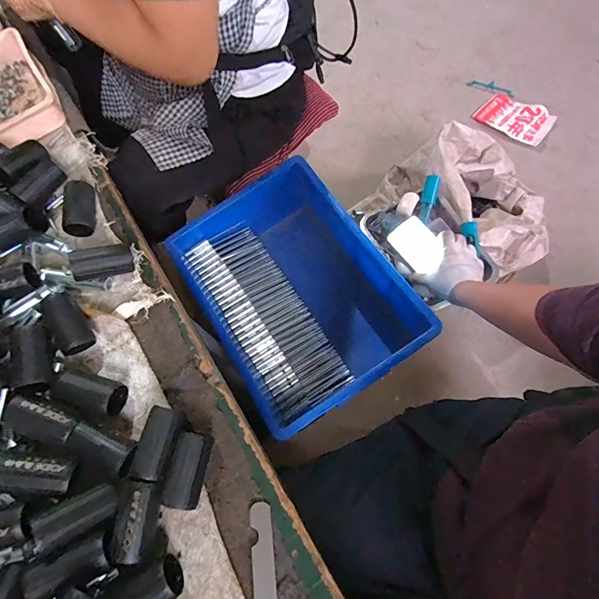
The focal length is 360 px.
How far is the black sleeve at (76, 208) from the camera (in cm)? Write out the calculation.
Opposite edges: (79, 180), (79, 237)
Real size ≈ 6.9 cm
Size in the image = 237 - 180 = 57 px
Depth = focal length * real size / size in the image = 360 * 6.9 / 57 = 43.6 cm
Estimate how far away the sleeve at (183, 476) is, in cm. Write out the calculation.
Opposite edges: (198, 433), (175, 509)
Real size ≈ 7.3 cm
Size in the image = sqrt((198 - 175)^2 + (509 - 433)^2) = 79 px
Depth = focal length * real size / size in the image = 360 * 7.3 / 79 = 33.3 cm
